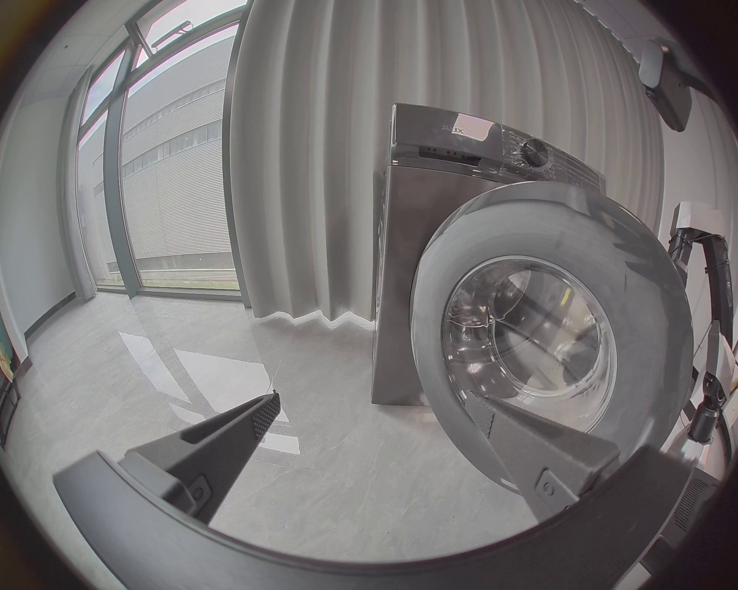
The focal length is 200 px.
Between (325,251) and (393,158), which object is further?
(325,251)

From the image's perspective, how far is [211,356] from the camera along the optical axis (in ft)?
2.594

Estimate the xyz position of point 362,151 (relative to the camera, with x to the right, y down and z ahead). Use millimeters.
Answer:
(-26, -604, 731)

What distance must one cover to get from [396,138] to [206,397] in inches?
39.58

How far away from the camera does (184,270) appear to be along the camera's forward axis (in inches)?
46.22

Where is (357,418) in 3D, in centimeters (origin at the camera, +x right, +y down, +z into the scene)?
(-3.9, 42.0, 61.4)

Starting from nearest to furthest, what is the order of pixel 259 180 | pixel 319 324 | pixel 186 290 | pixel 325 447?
1. pixel 325 447
2. pixel 259 180
3. pixel 319 324
4. pixel 186 290

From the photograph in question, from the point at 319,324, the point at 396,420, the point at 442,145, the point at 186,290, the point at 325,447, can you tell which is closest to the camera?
the point at 442,145

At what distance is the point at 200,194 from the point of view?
2.917 ft

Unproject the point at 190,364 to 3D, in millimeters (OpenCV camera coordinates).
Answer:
(-839, 328, 718)

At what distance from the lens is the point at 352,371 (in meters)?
0.804

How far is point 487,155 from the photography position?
29.3cm

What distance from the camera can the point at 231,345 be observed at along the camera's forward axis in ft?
2.866

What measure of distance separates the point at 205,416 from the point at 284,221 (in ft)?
2.841

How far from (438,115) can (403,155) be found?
0.104m

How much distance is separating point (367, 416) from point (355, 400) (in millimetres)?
76

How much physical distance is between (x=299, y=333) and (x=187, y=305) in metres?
0.983

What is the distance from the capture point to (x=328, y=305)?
3.449 ft

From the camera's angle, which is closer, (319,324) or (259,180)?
(259,180)

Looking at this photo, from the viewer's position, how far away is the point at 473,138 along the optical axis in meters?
0.284

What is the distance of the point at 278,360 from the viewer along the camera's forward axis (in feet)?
2.707

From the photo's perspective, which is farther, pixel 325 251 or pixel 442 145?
pixel 325 251

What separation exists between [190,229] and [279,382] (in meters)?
1.152
